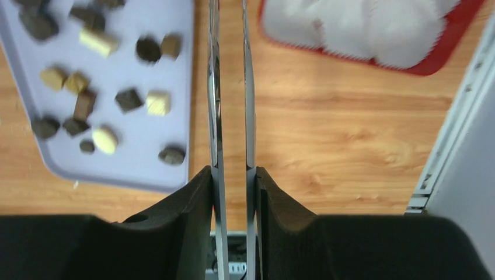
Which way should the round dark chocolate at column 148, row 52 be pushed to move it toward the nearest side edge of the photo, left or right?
left

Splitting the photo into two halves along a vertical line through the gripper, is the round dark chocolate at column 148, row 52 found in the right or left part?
left

